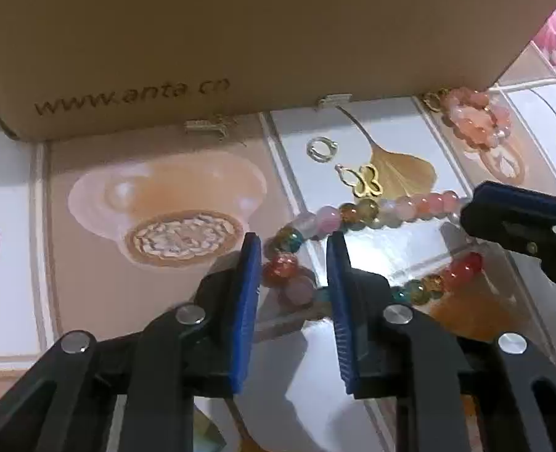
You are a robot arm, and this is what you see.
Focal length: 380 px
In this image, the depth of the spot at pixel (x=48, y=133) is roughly 12.4 cm.
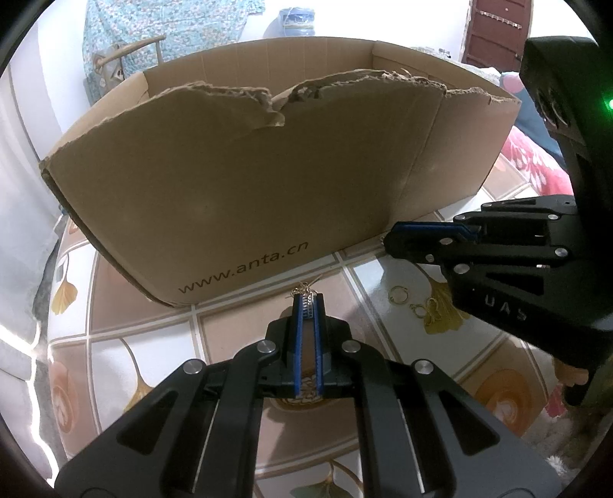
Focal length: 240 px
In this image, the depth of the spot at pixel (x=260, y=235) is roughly 10.6 cm.
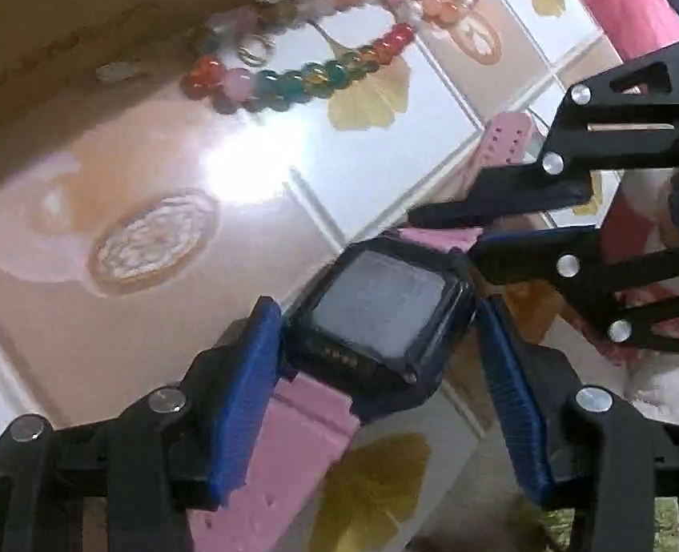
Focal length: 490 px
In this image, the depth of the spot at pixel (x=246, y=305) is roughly 13.2 cm.
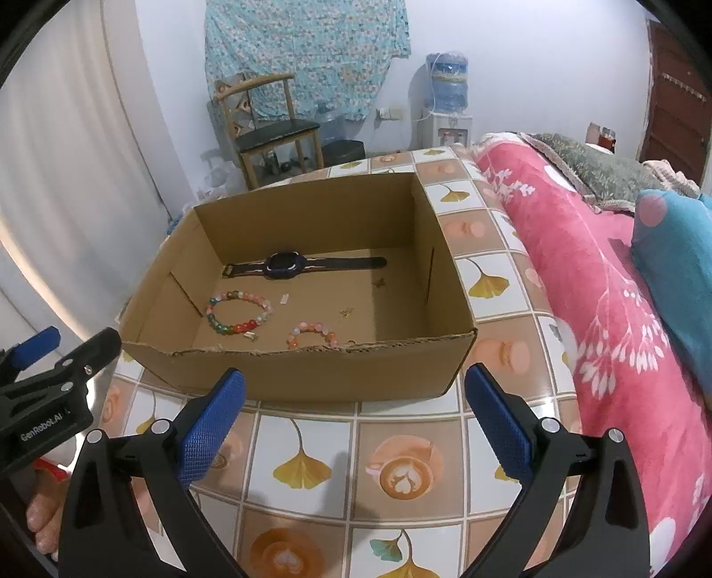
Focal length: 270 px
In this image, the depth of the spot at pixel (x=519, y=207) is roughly 39.3 cm.
